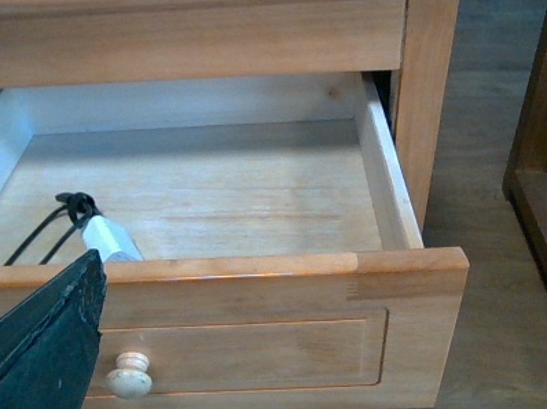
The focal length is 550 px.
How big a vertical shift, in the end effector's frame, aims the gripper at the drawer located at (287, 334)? 0.175 m down in the wrist view.
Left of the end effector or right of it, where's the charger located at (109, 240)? Left, I think.
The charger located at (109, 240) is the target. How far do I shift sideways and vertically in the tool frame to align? It's 0.128 m left and 0.192 m down.
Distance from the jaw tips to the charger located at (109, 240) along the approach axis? Looks like 0.230 m.
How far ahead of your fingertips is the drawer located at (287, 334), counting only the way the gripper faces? 0.133 m forward.
